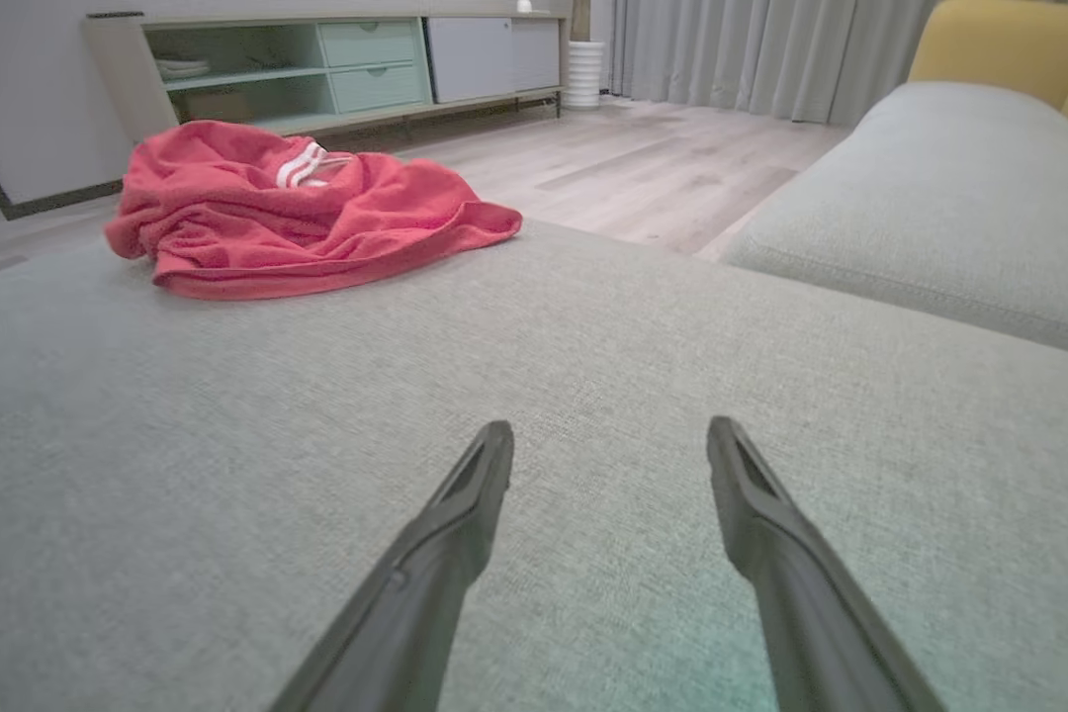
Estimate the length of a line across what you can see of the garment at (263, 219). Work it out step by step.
Real size ~ 19.3 cm
Endpoints: (122, 192), (449, 256)
Size in pixels = sqrt((449 - 122)**2 + (256 - 192)**2) = 333 px
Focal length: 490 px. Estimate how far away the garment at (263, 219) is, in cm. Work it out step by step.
Depth = focal length * real size / size in pixels = 490 * 19.3 / 333 = 28.4 cm
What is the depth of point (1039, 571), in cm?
14.1
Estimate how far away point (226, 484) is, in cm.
16.5
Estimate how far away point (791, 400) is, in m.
0.201
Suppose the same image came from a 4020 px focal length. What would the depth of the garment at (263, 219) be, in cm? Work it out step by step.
Depth = focal length * real size / size in pixels = 4020 * 19.3 / 333 = 233.0 cm
